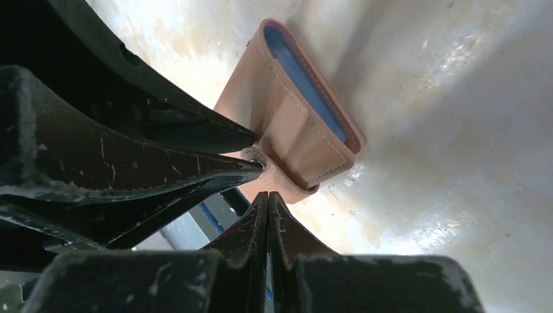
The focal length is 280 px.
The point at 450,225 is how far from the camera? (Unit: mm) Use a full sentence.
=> The z-distance from the camera to the point at 450,225 is 115 millimeters.
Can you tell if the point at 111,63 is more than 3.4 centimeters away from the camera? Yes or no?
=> yes
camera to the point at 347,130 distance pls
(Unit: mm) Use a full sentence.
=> The point at 347,130 is at a depth of 128 millimeters.
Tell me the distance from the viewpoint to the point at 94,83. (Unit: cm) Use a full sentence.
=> Looking through the camera, the point at 94,83 is about 8.8 centimeters away.
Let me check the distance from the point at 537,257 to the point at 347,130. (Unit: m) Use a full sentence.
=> The distance from the point at 537,257 to the point at 347,130 is 0.081 meters.
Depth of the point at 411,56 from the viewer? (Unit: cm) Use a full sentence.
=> The estimated depth of the point at 411,56 from the camera is 9.8 centimeters.
